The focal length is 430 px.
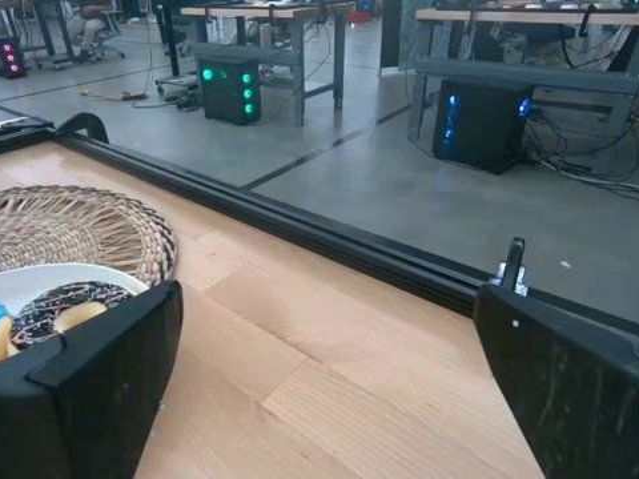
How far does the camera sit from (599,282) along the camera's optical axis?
5.757ft

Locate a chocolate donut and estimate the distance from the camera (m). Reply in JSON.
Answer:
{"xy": [64, 313], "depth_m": 0.273}

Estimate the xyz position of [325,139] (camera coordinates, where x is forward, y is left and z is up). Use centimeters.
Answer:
(317.8, -3.5, 73.8)

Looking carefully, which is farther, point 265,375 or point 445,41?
point 445,41

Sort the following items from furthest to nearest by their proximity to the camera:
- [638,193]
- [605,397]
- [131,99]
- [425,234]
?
[131,99], [638,193], [425,234], [605,397]

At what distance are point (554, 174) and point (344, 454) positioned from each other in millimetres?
2843

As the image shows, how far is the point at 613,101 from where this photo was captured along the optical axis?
2791 mm

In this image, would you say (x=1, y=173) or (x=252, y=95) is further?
(x=252, y=95)

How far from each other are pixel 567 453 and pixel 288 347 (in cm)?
23.5

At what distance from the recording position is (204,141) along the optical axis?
310.9cm

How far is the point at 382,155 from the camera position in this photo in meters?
2.941

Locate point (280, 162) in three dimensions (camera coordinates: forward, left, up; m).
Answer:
(2.801, 0.263, 0.499)

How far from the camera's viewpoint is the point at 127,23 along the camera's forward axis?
17.772 ft

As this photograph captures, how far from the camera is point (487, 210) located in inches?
89.17

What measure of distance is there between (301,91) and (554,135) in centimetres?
183.1

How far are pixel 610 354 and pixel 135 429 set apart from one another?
8.5cm

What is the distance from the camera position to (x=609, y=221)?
217.8cm

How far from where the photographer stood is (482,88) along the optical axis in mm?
2564
